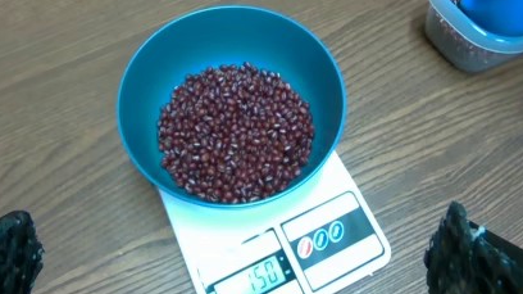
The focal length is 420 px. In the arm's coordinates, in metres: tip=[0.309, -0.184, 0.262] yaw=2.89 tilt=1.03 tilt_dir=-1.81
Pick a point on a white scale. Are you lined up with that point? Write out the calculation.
White scale: at (276, 254)
Going straight down, the gripper lands: below the image
Error right in the image ~ 0.026 m
Error up in the image ~ 0.045 m
Image right, in the arm's axes = (cos(yaw), sin(yaw)) = (cos(2.89), sin(2.89)) = (-0.969, 0.249)
Image up, in the arm's axes = (-sin(yaw), cos(yaw)) = (-0.249, -0.969)
Move = error right * image right + error up * image up = 0.026 * (-0.969, 0.249) + 0.045 * (-0.249, -0.969) = (-0.036, -0.037) m
Goal = tip + move = (0.309, -0.184) + (-0.036, -0.037) = (0.273, -0.221) m
Length of the move = sqrt((-0.036)**2 + (-0.037)**2) = 0.052 m
Lined up (within 0.02 m)? 0.052 >= 0.02, so no
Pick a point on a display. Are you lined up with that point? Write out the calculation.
Display: at (259, 277)
Going straight down, the gripper lands: below the image
Error right in the image ~ 0.012 m
Error up in the image ~ 0.028 m
Image right, in the arm's axes = (cos(yaw), sin(yaw)) = (cos(2.89), sin(2.89)) = (-0.969, 0.249)
Image up, in the arm's axes = (-sin(yaw), cos(yaw)) = (-0.249, -0.969)
Move = error right * image right + error up * image up = 0.012 * (-0.969, 0.249) + 0.028 * (-0.249, -0.969) = (-0.019, -0.024) m
Goal = tip + move = (0.309, -0.184) + (-0.019, -0.024) = (0.290, -0.208) m
Length of the move = sqrt((-0.019)**2 + (-0.024)**2) = 0.031 m
Lined up (within 0.02 m)? 0.031 >= 0.02, so no
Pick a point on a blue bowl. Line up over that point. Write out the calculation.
Blue bowl: at (224, 35)
Going straight down, the gripper lands: below the image
Error right in the image ~ -0.017 m
Error up in the image ~ 0.216 m
Image right, in the arm's axes = (cos(yaw), sin(yaw)) = (cos(2.89), sin(2.89)) = (-0.969, 0.249)
Image up, in the arm's axes = (-sin(yaw), cos(yaw)) = (-0.249, -0.969)
Move = error right * image right + error up * image up = -0.017 * (-0.969, 0.249) + 0.216 * (-0.249, -0.969) = (-0.037, -0.214) m
Goal = tip + move = (0.309, -0.184) + (-0.037, -0.214) = (0.272, -0.398) m
Length of the move = sqrt((-0.037)**2 + (-0.214)**2) = 0.217 m
Lined up already (within 0.02 m)? 0.217 >= 0.02, so no
